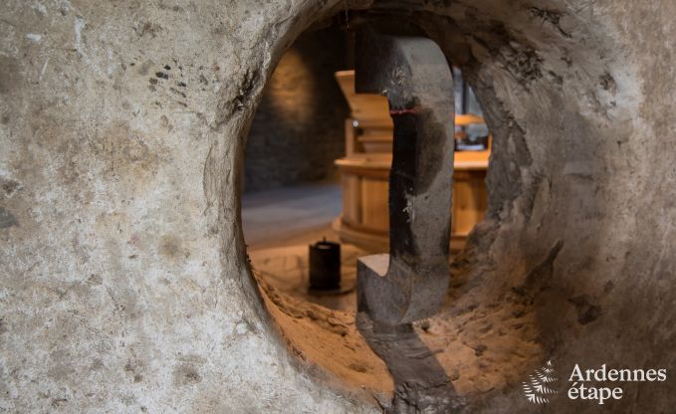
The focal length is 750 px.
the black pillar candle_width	12 cm
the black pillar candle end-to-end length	20 cm
